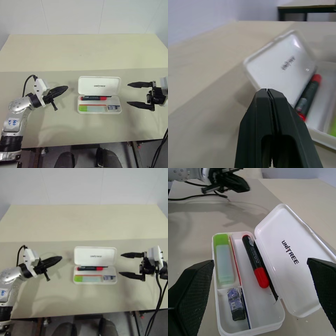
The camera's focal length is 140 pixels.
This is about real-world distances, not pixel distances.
As the crow flies, point (274, 60) to point (233, 21) is 27 inches.
In this image, the depth of point (304, 91) is roughly 8 inches.
Point (204, 134) lies at roughly 7 inches from the camera.
The camera depth at point (274, 60) is 8 inches.
